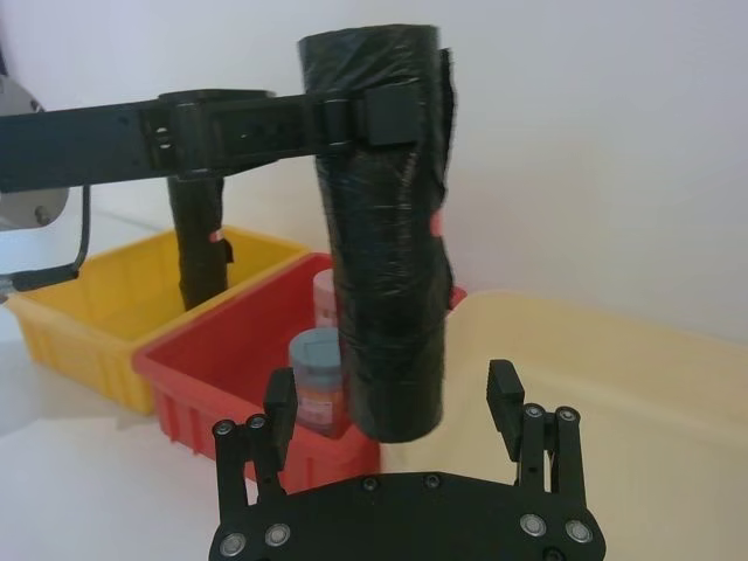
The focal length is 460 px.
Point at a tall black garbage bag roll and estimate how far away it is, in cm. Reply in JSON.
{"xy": [382, 193], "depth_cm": 15.8}
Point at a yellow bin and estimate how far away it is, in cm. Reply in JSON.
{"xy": [84, 326], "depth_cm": 34.5}
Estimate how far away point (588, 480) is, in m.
0.331
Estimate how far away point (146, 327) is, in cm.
46.8
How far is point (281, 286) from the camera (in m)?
0.448
